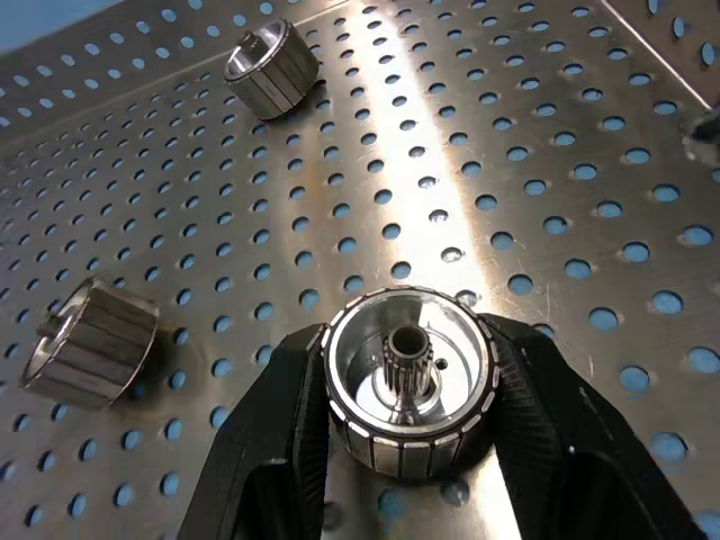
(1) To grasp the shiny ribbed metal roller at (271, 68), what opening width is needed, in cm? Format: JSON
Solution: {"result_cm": 4.0}
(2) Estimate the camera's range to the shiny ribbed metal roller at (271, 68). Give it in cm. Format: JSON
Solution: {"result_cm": 18.6}
